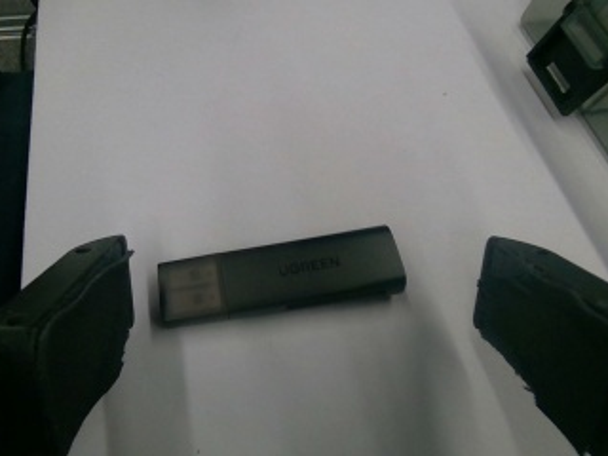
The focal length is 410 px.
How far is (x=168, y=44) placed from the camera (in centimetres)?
14.4

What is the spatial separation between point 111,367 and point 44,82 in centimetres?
10.4

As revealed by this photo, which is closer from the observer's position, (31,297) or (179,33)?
(31,297)

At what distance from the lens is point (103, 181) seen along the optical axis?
117 mm

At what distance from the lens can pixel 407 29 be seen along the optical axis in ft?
0.535

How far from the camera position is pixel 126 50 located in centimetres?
14.0

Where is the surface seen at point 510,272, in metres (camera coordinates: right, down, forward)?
(0.039, 0.009, 0.083)

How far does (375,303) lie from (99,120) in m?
0.101

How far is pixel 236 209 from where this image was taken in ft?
0.390

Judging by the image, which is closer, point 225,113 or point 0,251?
point 225,113

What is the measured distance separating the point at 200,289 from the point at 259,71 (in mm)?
83

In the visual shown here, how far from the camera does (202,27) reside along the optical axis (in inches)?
5.87

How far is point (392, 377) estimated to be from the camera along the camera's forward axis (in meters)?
0.105

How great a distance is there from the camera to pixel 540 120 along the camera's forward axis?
0.495 feet

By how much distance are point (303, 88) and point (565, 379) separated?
111mm

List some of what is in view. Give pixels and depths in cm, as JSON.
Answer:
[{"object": "dark USB stick", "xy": [280, 274], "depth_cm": 10.4}]

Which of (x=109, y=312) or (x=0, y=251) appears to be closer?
(x=109, y=312)

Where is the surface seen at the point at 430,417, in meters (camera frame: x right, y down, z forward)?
(0.030, 0.046, 0.102)
